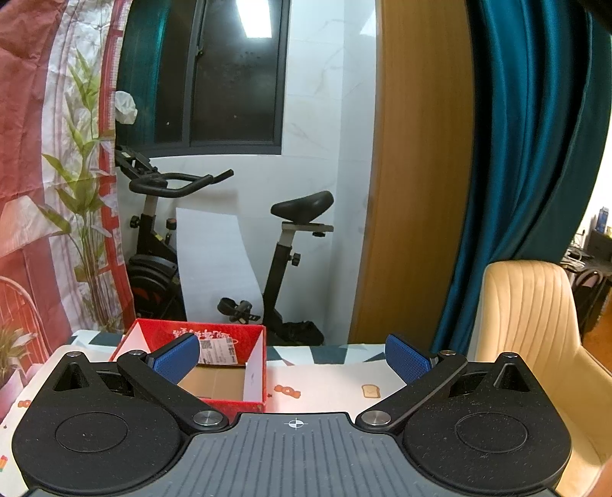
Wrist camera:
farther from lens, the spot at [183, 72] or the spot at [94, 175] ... the spot at [183, 72]
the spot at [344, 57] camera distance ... 42.7 in
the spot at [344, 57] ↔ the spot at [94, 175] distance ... 46.9 in
